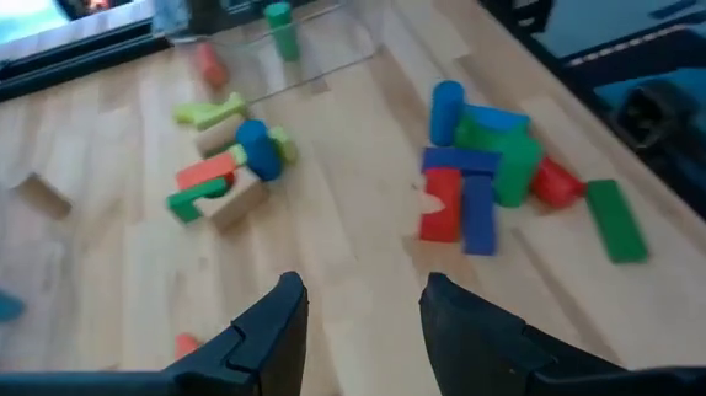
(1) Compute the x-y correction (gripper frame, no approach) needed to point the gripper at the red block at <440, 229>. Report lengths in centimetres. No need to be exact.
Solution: right: 8 centimetres / down: 6 centimetres
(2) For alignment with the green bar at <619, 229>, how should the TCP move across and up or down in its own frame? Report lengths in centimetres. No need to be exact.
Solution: right: 22 centimetres / down: 5 centimetres
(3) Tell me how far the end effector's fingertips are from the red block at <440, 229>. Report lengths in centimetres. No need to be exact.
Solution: 24 centimetres
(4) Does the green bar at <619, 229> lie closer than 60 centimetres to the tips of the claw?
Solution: yes
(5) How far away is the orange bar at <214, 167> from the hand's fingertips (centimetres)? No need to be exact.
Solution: 33 centimetres
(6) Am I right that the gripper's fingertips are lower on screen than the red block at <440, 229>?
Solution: yes
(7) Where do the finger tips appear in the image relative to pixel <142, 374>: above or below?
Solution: above
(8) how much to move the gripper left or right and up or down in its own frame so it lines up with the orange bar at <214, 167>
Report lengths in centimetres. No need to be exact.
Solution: left: 12 centimetres / down: 3 centimetres
